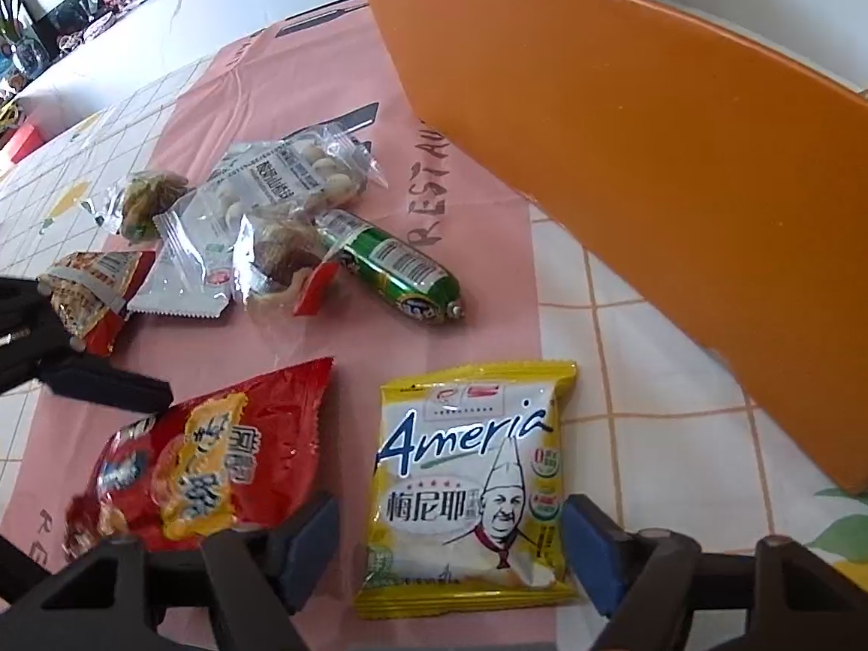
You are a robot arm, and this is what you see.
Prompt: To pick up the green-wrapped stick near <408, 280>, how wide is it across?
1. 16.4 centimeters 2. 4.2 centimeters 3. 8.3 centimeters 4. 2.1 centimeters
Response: 4. 2.1 centimeters

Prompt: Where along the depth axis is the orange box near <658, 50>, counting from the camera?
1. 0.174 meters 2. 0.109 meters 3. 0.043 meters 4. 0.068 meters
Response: 2. 0.109 meters

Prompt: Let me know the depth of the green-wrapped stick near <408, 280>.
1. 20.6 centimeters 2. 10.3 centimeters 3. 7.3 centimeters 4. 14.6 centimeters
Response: 1. 20.6 centimeters

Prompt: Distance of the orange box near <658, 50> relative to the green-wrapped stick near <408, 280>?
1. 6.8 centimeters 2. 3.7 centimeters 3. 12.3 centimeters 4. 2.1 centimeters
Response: 3. 12.3 centimeters

